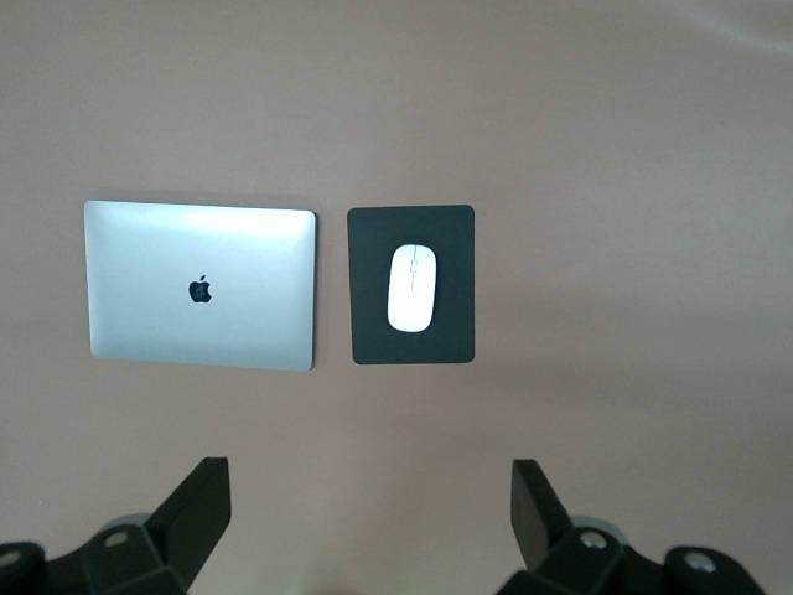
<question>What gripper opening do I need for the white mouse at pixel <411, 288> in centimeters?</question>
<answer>~5.7 centimeters</answer>
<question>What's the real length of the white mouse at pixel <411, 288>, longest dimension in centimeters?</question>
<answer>~11.4 centimeters</answer>
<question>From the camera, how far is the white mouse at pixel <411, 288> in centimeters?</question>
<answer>~61.4 centimeters</answer>
